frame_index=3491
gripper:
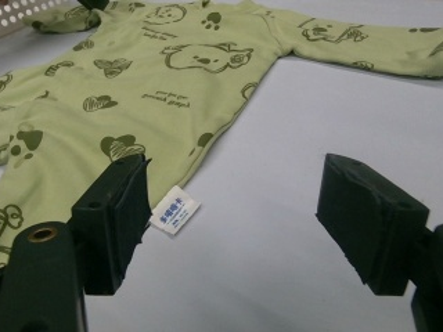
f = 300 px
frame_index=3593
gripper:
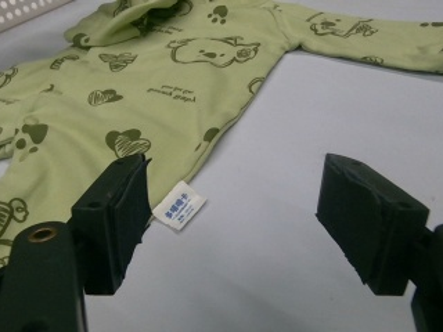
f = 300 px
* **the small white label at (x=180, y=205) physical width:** 1.0 in.
